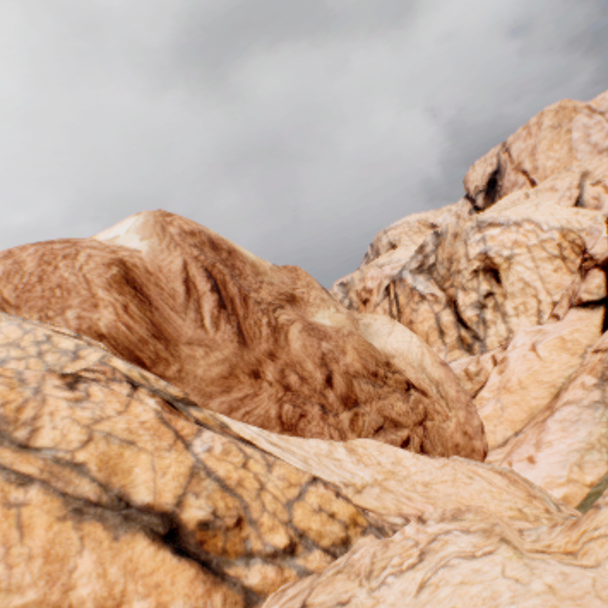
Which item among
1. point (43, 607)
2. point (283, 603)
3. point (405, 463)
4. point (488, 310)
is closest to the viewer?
point (43, 607)

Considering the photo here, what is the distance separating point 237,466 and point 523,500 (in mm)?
8619

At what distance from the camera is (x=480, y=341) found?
36.8 metres

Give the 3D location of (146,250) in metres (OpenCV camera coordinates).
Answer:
(-3.66, -1.17, 14.32)

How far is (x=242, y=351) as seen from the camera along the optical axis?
13.9 metres

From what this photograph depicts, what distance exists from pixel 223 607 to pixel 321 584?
133 cm

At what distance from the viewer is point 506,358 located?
25.4 metres

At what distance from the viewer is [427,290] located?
41662 millimetres

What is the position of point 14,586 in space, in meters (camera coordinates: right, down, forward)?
(-2.83, 2.85, 5.69)

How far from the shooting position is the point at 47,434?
7.24 m

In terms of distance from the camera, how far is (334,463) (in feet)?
43.1

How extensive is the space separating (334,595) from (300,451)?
735cm

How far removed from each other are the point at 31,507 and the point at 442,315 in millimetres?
35314

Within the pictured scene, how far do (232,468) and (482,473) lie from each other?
864 centimetres

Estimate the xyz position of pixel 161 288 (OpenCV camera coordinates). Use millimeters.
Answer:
(-3205, -261, 13725)

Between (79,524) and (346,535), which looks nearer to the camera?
(79,524)

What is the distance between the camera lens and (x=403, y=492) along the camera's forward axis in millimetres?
12487

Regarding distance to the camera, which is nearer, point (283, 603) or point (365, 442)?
point (283, 603)

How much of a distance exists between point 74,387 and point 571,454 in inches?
634

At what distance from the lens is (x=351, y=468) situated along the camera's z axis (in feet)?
43.6

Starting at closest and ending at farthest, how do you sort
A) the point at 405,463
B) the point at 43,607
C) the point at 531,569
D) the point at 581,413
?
1. the point at 531,569
2. the point at 43,607
3. the point at 405,463
4. the point at 581,413

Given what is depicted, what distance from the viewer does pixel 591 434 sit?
18.0 metres

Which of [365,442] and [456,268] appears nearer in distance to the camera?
[365,442]
